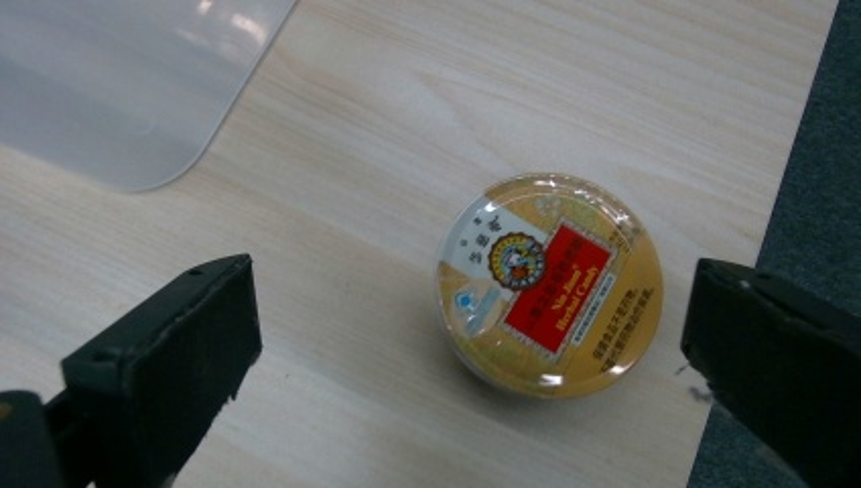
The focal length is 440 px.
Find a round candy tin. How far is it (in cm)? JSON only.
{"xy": [551, 289], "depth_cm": 13.4}
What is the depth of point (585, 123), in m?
0.171
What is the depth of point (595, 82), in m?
0.175
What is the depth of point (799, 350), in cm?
6.5
